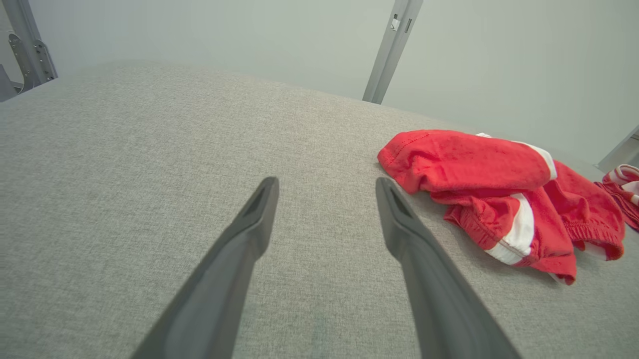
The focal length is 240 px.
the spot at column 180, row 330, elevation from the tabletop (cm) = 11
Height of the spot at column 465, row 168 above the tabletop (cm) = 5
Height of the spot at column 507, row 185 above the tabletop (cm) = 6
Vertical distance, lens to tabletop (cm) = 17
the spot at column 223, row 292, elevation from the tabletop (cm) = 10
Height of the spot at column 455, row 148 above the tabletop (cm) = 6
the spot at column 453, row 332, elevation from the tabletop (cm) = 12
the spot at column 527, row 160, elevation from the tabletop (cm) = 8
